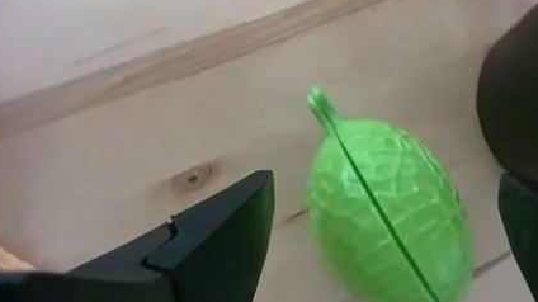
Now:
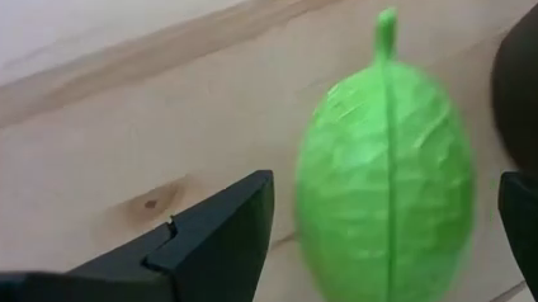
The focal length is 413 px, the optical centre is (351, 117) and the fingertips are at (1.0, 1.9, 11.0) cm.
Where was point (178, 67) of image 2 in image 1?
[211, 69]
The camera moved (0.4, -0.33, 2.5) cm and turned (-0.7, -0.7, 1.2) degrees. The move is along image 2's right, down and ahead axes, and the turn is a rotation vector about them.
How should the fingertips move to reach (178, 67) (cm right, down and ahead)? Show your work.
Match in image 1: (211, 69)
Lens distortion: small
With the camera's turn undone = (211, 69) rotated by (0.7, 0.7, -1.2) degrees = (215, 67)
Parallax in x = 215 - 178 = 37 px
Pixels from centre = 215 - 351 = -136 px
Depth = (focal length * move right - pixels from centre * move ahead) / parallax = (413 * 0.4 - (-136) * 2.5) / 37 = (165.2 - (-340)) / 37 = 505.2 / 37 = 13.7 cm
Right of the camera = (x - centre x) * depth / focal length = (178 - 351) * 13.7 / 413 = -5.7 cm
Down from the camera = (y - centre y) * depth / focal length = (67 - 117) * 13.7 / 413 = -1.7 cm
From the fingertips = (right, down, depth) - fingertips = (-5.7, -1.7, 13.7) - (1.0, 1.9, 11.0) = (-6.7, -3.6, 2.7) cm
Between the fingers? no
